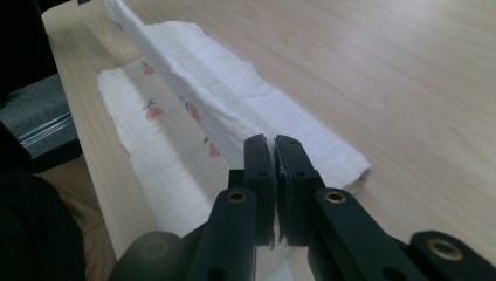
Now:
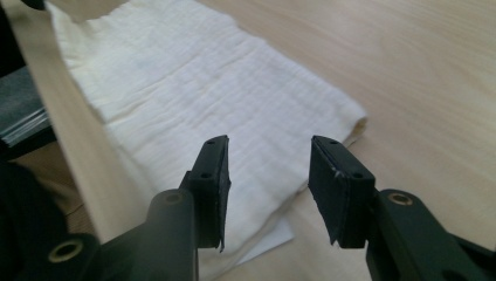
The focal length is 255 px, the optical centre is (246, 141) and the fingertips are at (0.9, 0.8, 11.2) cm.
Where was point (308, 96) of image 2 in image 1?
[317, 144]
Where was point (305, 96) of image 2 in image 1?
[315, 143]
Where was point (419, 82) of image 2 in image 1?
[418, 141]
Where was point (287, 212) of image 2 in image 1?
[288, 255]
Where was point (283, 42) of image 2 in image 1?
[297, 90]
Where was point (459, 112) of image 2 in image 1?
[453, 174]
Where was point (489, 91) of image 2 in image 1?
[482, 156]
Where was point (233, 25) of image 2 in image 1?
[253, 70]
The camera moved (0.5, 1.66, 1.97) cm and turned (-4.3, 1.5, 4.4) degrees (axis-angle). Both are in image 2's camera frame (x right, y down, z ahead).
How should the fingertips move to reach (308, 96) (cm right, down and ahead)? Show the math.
In image 1: (317, 144)
Lens distortion: small
Without the rotation = (317, 144) rotated by (4.3, -1.5, -4.4) degrees = (309, 120)
Disparity in y = 120 − 96 = 24 px
Pixels from centre = 120 − 141 = -21 px
Depth = (focal length × move down − pixels from centre × move ahead) / disparity = (255 × 1.66 − (-21) × 1.97) / 24 = (423.3 − (-41.37)) / 24 = 464.67 / 24 = 19.4 cm
Right of the camera = (x − centre x) × depth / focal length = (308 − 246) × 19.4 / 255 = 4.7 cm
Down from the camera = (y − centre y) × depth / focal length = (96 − 141) × 19.4 / 255 = -3.4 cm
From the fingertips = (right, down, depth) − fingertips = (4.7, -3.4, 19.4) − (0.9, 0.8, 11.2) = (3.8, -4.2, 8.2) cm
Is that point where the fingertips would close? no
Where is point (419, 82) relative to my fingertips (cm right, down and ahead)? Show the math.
In image 1: (418, 141)
Lens distortion: small
Without the rotation = (418, 141) rotated by (4.3, -1.5, -4.4) degrees = (408, 109)
Disparity in y = 109 − 82 = 27 px
Pixels from centre = 109 − 141 = -32 px
Depth = (focal length × move down − pixels from centre × move ahead) / disparity = (255 × 1.66 − (-32) × 1.97) / 27 = (423.3 − (-63.04)) / 27 = 486.34 / 27 = 18.0 cm
Right of the camera = (x − centre x) × depth / focal length = (419 − 246) × 18.0 / 255 = 12.2 cm
Down from the camera = (y − centre y) × depth / focal length = (82 − 141) × 18.0 / 255 = -4.2 cm
From the fingertips = (right, down, depth) − fingertips = (12.2, -4.2, 18.0) − (0.9, 0.8, 11.2) = (11.3, -5.0, 6.8) cm
Is that point where the fingertips would close? no
